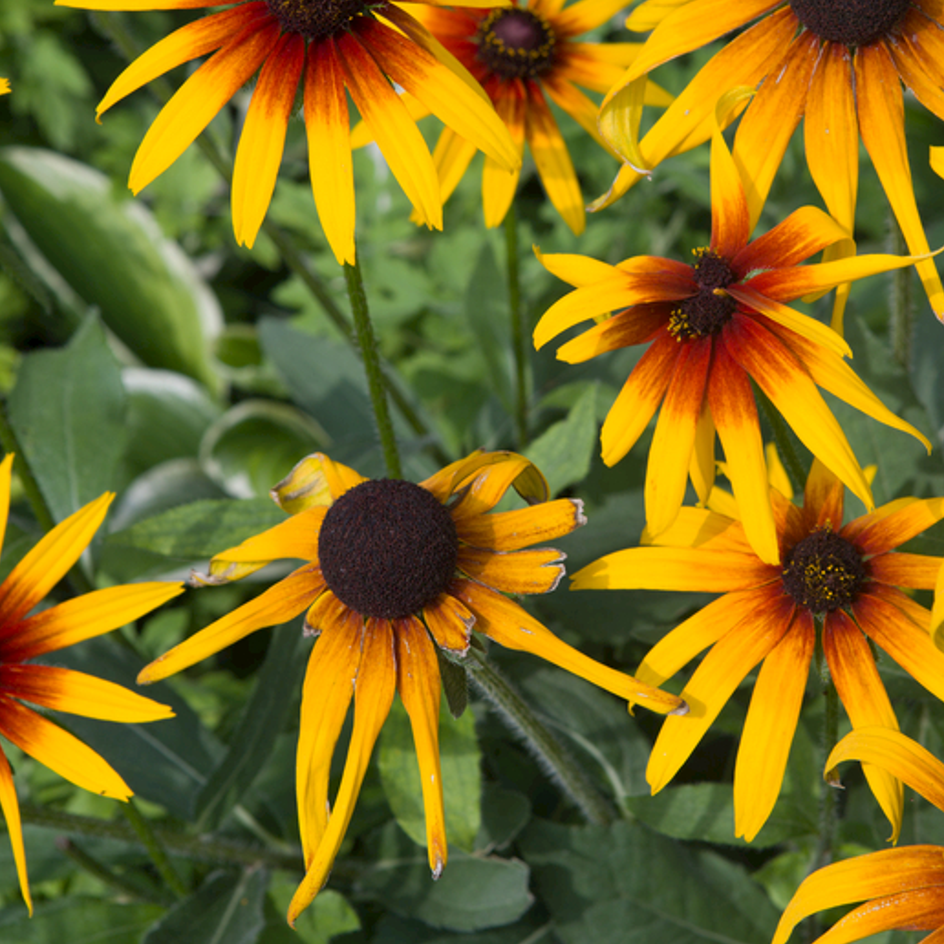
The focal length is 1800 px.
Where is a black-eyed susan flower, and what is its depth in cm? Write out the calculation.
Location: (396, 617)
Edges: (288, 917), (518, 456)
Size in pixels = √((518 - 288)² + (917 - 456)²) = 515 px
Physical size ≈ 6.4 cm
Depth = focal length · physical size / size in pixels = 1800 · 6.4 / 515 = 22.4 cm
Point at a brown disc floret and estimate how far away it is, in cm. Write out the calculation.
Location: (388, 547)
Edges: (343, 493), (430, 602)
Size in pixels = √((430 - 343)² + (602 - 493)²) = 139 px
Physical size ≈ 1.7 cm
Depth = focal length · physical size / size in pixels = 1800 · 1.7 / 139 = 22.0 cm
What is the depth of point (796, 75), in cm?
24.0
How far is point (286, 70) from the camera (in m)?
0.237
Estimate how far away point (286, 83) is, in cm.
23.6
